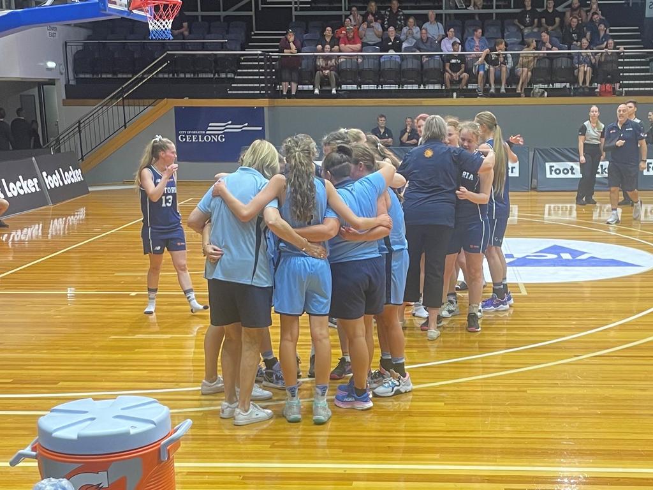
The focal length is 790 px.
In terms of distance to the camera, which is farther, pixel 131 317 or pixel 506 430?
pixel 131 317

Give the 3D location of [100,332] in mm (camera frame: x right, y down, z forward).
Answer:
(-2062, 800, 7203)

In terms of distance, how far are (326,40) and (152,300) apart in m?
13.3

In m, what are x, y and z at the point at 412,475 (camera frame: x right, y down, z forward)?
(0.45, 1.22, 4.16)

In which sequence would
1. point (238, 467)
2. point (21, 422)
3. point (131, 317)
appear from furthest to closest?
point (131, 317), point (21, 422), point (238, 467)

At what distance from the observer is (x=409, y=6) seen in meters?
23.2

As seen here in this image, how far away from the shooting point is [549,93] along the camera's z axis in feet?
61.5

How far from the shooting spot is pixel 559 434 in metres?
4.69

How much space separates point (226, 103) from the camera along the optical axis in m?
19.5

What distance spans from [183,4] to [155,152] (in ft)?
60.1

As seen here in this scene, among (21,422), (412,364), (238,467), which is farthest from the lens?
(412,364)

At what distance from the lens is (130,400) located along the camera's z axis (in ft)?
10.0

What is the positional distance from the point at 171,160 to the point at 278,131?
12.7 meters

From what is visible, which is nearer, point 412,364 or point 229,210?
point 229,210

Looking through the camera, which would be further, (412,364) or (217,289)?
(412,364)

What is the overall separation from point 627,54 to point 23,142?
14824 mm

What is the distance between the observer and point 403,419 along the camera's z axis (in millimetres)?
4953

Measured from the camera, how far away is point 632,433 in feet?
15.3

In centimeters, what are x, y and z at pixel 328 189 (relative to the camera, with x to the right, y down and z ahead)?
(1, -33, 466)

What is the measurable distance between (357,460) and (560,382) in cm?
194

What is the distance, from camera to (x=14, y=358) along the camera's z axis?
21.3 ft

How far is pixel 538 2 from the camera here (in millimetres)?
23188

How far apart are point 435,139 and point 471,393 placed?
202 cm
